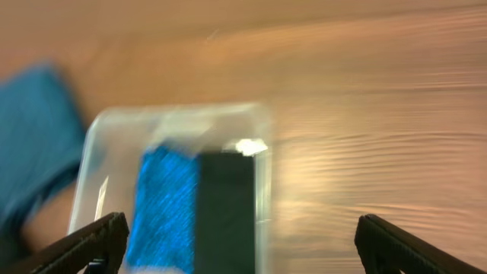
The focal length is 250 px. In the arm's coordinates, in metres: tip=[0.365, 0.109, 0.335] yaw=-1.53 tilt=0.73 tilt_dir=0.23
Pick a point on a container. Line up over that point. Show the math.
Container: at (211, 126)
Going straight down, the gripper lands at: (275, 212)
Offset right in the image ≈ -0.092 m
Offset up in the image ≈ 0.131 m
Image right, in the arm's axes = (cos(yaw), sin(yaw)) = (cos(-1.53), sin(-1.53)) = (0.041, -0.999)
Image up, in the arm's axes = (-sin(yaw), cos(yaw)) = (0.999, 0.041)
Move = offset right · image right + offset up · image up = -0.092 · (0.041, -0.999) + 0.131 · (0.999, 0.041) = (0.127, 0.097) m
New position = tip + move = (0.365, 0.109) + (0.127, 0.097) = (0.492, 0.206) m
Length of the move = √(0.127² + 0.097²) = 0.160 m
Lined up before moving (within 0.02 m)? 0.160 ≥ 0.02, so no
